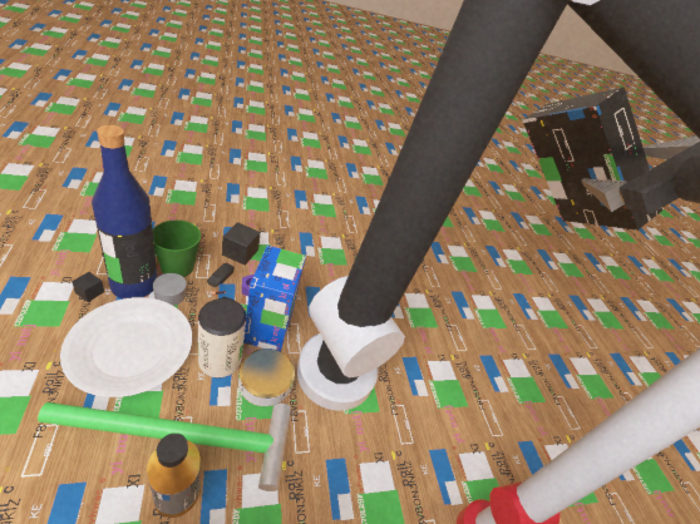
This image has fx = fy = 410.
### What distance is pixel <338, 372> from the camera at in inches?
24.9 inches

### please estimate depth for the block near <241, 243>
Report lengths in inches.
31.2 inches

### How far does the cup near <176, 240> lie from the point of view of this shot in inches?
30.5 inches

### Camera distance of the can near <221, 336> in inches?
22.4 inches

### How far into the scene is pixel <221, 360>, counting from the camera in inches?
24.1 inches

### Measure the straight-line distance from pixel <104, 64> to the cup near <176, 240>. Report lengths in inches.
35.4 inches

